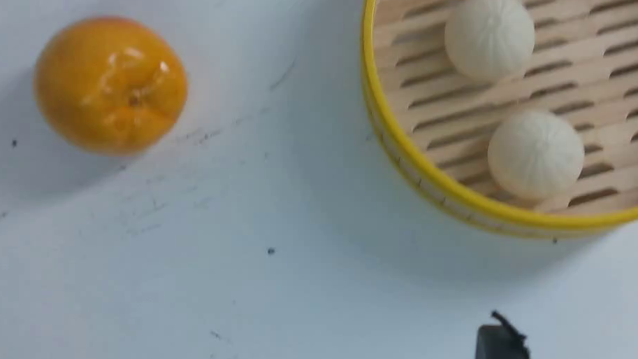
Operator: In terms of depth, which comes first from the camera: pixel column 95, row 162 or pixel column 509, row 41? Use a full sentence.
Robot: In this photo, of pixel column 95, row 162 and pixel column 509, row 41, the one closer to the camera is pixel column 509, row 41.
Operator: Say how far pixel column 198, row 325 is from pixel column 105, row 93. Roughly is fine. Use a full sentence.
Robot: As the crow flies, pixel column 198, row 325 to pixel column 105, row 93 is 146 mm.
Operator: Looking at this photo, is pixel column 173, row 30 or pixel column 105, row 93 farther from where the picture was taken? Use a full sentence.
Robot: Between pixel column 173, row 30 and pixel column 105, row 93, the more distant from the lens is pixel column 173, row 30.
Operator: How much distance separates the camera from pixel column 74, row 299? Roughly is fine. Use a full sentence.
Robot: The camera sees pixel column 74, row 299 at a depth of 402 mm.
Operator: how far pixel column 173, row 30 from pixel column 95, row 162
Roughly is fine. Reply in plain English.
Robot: Straight-line distance, pixel column 173, row 30 to pixel column 95, row 162: 100 mm.
